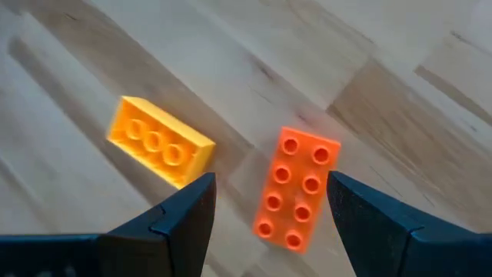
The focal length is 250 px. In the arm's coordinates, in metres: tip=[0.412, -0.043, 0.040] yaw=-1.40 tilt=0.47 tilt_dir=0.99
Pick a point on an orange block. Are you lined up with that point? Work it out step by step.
Orange block: pixel (306, 153)
Going straight down, the gripper lands at: (285, 173)
Error right in the image ≈ 0.010 m
Error up in the image ≈ 0.010 m
Image right, in the arm's axes = (cos(yaw), sin(yaw)) = (cos(-1.40), sin(-1.40)) = (0.170, -0.985)
Image up, in the arm's axes = (-sin(yaw), cos(yaw)) = (0.985, 0.170)
Move = error right × image right + error up × image up = 0.010 × (0.170, -0.985) + 0.010 × (0.985, 0.170) = (0.012, -0.008) m
Goal = tip + move = (0.412, -0.043) + (0.012, -0.008) = (0.424, -0.051) m
Length of the move = √(0.012² + (-0.008)²) = 0.014 m
Lined up (within 0.02 m)? 0.014 < 0.02, so yes
